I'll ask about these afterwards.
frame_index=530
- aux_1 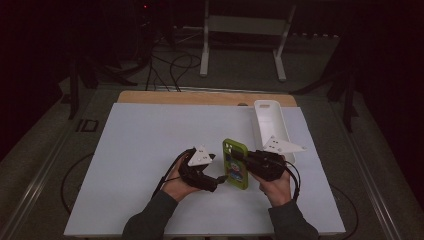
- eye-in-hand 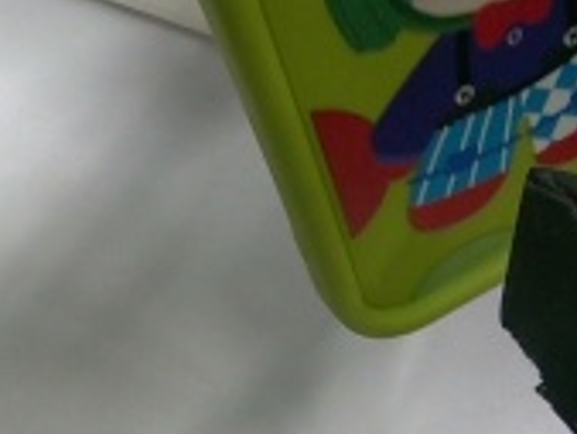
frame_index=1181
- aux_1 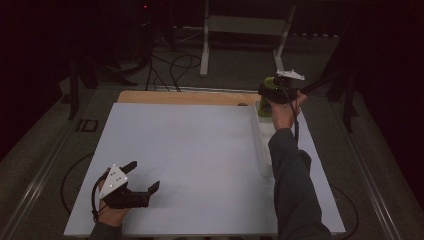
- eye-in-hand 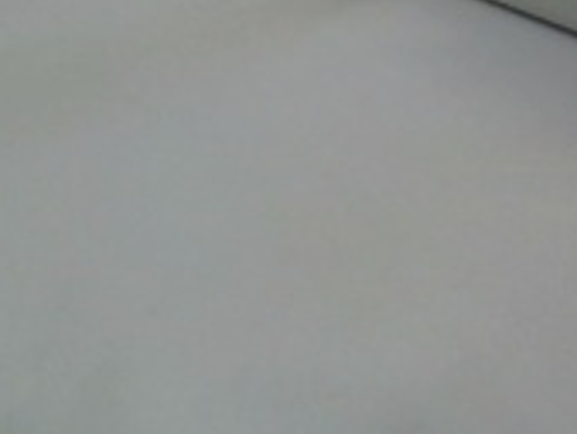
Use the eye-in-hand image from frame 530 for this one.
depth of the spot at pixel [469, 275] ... 16.8 cm
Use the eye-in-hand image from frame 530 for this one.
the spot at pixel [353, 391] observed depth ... 20.1 cm
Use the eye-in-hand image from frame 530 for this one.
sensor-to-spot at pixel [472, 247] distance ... 16.8 cm
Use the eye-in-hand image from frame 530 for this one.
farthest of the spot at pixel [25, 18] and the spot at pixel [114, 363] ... The spot at pixel [25, 18]
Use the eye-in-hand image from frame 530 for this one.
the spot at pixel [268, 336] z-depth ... 20.5 cm
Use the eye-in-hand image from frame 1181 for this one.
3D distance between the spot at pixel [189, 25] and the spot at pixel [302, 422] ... 24.1 cm
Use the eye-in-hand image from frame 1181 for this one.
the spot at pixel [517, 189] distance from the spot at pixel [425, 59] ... 10.4 cm
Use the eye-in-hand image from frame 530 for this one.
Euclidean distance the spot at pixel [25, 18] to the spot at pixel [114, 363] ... 14.5 cm
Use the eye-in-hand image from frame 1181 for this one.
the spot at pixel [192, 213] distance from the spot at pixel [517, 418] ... 12.2 cm
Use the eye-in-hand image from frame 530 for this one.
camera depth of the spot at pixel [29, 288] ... 19.9 cm
